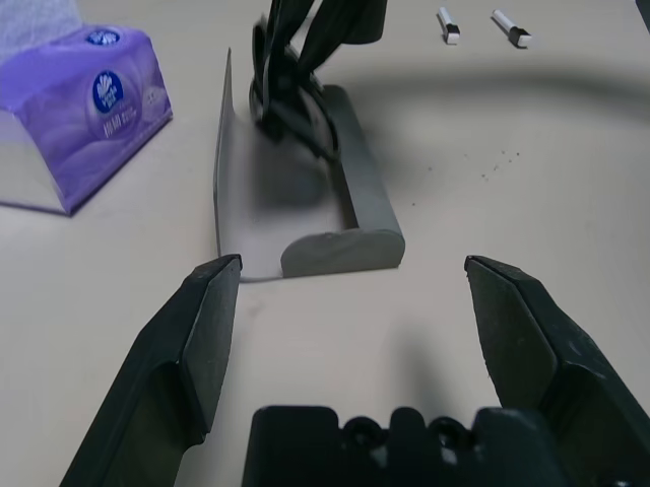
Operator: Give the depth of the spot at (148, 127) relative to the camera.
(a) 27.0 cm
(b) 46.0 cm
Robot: (a) 27.0 cm
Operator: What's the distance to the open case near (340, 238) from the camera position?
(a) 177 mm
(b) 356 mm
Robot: (a) 177 mm
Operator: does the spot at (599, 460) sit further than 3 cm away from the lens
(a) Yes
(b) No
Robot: (a) Yes
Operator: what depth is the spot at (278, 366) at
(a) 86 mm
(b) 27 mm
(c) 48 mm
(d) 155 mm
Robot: (d) 155 mm
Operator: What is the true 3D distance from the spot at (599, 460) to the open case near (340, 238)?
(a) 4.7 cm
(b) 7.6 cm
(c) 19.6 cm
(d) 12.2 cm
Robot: (d) 12.2 cm
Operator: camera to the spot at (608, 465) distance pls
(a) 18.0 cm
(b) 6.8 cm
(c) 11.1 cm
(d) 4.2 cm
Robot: (b) 6.8 cm
